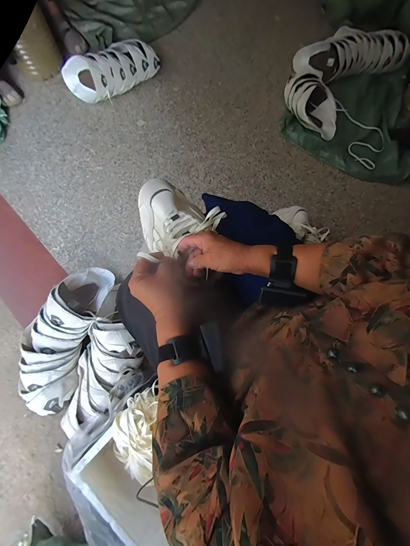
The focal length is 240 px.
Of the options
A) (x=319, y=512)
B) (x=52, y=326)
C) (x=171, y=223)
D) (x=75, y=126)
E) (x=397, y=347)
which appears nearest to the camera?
(x=319, y=512)

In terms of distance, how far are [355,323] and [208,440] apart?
203mm

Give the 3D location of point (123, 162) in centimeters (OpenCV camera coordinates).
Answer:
(-33.8, -46.2, 100.0)

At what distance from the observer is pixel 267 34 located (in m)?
1.279

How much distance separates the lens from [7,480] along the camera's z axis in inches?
28.96

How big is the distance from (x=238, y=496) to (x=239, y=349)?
207mm

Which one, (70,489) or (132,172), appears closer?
(70,489)

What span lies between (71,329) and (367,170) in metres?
1.262

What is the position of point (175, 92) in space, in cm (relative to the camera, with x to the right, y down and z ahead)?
(-13.8, -84.9, 112.7)

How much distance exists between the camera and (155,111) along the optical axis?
3.588ft

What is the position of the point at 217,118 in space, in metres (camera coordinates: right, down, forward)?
(0.057, -0.704, 1.090)

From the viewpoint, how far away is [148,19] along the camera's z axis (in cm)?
121.7

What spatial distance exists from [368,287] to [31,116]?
142.3cm

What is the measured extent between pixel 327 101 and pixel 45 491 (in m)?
1.735

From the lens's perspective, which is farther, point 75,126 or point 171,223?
point 75,126

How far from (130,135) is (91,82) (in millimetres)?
291

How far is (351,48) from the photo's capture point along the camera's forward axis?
1.062 m

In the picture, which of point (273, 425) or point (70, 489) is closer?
point (273, 425)

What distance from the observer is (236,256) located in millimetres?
364

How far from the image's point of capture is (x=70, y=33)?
1173 mm

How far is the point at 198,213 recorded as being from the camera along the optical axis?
0.477 m

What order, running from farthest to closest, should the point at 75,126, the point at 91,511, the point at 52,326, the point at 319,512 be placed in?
the point at 75,126 > the point at 52,326 > the point at 91,511 > the point at 319,512

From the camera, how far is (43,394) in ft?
2.138
